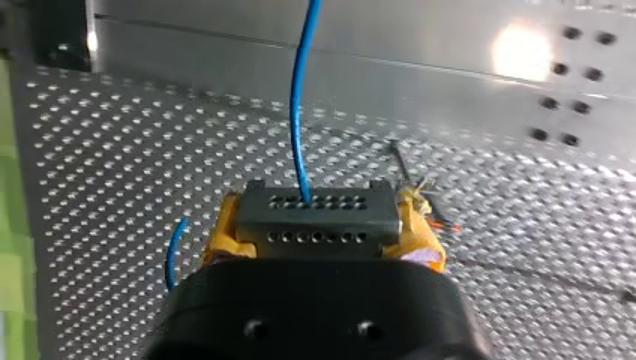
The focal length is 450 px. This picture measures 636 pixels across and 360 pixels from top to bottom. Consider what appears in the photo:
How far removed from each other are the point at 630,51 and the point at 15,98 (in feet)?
1.851

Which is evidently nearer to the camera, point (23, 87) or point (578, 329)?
point (23, 87)

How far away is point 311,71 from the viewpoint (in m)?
0.409

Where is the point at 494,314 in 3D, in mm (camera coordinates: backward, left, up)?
(-499, -197, -143)

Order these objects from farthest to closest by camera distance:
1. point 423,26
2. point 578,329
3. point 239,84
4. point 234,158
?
1. point 578,329
2. point 234,158
3. point 239,84
4. point 423,26

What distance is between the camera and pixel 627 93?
15.90 inches

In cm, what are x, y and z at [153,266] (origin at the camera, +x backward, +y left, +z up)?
(-49.8, 18.0, -8.9)

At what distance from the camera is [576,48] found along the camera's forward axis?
0.392m

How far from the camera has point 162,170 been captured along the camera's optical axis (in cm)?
45.3

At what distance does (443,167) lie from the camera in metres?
0.438

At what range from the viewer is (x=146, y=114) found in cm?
43.2

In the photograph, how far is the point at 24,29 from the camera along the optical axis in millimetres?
403

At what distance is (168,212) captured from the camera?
472mm

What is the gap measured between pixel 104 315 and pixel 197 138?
0.254 meters

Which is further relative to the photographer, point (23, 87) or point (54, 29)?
point (23, 87)

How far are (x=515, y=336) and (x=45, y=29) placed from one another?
1.868 ft

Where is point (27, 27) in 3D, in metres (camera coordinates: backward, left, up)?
(-0.402, 0.259, 0.141)

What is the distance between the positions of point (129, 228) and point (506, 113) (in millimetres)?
396

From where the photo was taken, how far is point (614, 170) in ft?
1.414

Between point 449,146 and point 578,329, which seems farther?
point 578,329

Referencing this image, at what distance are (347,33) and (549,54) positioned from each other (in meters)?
0.178

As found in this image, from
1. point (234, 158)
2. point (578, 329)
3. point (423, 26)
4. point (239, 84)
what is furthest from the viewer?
point (578, 329)

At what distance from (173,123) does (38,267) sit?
243 millimetres
